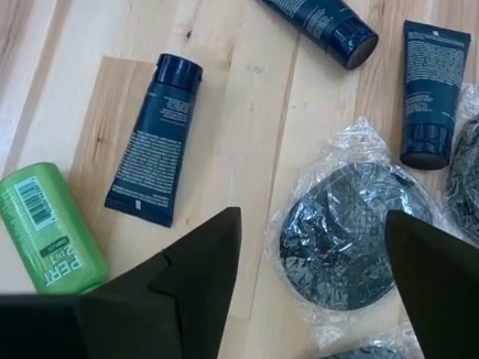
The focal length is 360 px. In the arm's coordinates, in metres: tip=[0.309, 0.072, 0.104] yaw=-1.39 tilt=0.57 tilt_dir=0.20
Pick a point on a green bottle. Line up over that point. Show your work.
Green bottle: at (35, 205)
Going straight down, the gripper lands at: (300, 232)
Offset right in the picture ≈ -0.152 m
Offset up in the picture ≈ 0.014 m
Picture right, in the arm's axes = (cos(yaw), sin(yaw)) = (cos(-1.39), sin(-1.39)) = (0.180, -0.984)
Picture up, in the arm's axes = (-sin(yaw), cos(yaw)) = (0.984, 0.180)
Move = offset right × picture right + offset up × picture up = -0.152 × (0.180, -0.984) + 0.014 × (0.984, 0.180) = (-0.014, 0.152) m
New position = tip + move = (0.309, 0.072) + (-0.014, 0.152) = (0.295, 0.224) m
Length of the move = √((-0.014)² + 0.152²) = 0.153 m
Lined up to begin with (within 0.02 m)? 0.153 ≥ 0.02, so no
